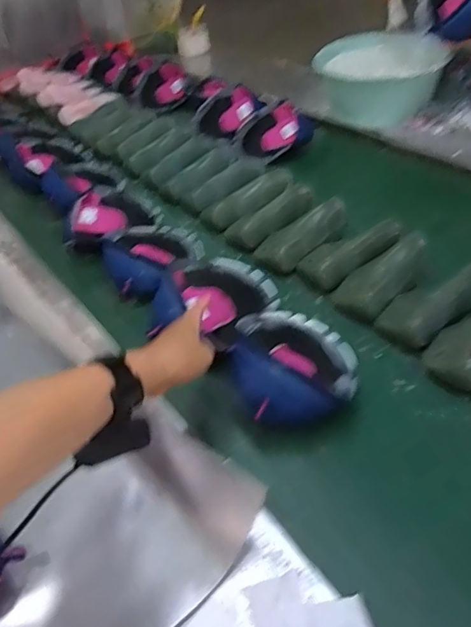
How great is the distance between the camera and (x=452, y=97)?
1.262 m

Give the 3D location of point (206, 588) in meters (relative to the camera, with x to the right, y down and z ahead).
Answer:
(-0.026, 0.251, 0.456)

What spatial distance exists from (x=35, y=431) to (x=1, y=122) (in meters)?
1.361

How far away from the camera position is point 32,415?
35.5 cm

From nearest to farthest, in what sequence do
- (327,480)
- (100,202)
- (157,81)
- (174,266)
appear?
(327,480) < (174,266) < (100,202) < (157,81)

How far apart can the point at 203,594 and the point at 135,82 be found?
5.009 feet

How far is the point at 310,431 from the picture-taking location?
0.625 metres

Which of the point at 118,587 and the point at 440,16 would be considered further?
the point at 440,16

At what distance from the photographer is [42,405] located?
0.365 m

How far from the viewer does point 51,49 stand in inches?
70.13

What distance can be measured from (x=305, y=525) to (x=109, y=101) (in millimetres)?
1297

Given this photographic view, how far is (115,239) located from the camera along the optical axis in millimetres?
865

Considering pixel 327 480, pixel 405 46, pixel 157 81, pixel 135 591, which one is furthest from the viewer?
pixel 157 81

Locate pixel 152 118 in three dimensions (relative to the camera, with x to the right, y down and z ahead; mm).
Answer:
(-213, -501, 1282)

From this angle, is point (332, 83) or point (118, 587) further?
point (332, 83)

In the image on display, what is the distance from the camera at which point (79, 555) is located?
0.501m

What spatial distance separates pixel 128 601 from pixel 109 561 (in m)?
0.045

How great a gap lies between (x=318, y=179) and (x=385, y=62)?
437 mm

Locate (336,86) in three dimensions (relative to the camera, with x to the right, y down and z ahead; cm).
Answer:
(25.1, -56.6, 124.2)

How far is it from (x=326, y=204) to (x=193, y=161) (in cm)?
36.6

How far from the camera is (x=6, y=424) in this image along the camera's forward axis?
0.338 m

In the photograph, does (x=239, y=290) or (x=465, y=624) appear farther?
(x=239, y=290)

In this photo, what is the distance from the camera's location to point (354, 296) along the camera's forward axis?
29.49 inches
